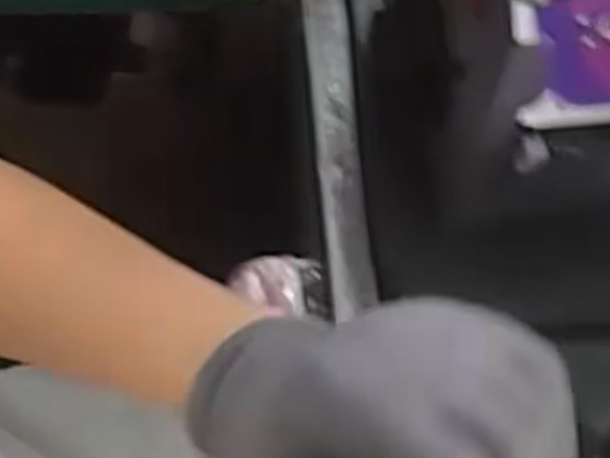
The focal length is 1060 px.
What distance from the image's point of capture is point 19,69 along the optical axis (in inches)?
41.27

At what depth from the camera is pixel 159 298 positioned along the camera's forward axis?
1.360 ft

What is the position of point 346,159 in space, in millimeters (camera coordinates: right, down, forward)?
(22, -38, 567)

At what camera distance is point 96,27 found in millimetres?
1039

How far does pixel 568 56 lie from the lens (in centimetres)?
45.5

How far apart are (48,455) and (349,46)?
27.9cm

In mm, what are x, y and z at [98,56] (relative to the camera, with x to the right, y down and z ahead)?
(-209, -175, 1057)

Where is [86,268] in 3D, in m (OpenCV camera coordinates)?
(-0.087, 0.016, 0.419)

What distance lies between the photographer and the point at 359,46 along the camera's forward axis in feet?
2.00

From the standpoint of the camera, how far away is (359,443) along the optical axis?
295 millimetres

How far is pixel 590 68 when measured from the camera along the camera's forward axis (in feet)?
1.50

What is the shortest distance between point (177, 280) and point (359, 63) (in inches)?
9.35

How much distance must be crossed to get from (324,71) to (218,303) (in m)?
0.21

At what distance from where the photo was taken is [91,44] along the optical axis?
1.05 metres

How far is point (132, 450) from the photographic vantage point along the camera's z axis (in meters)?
0.59
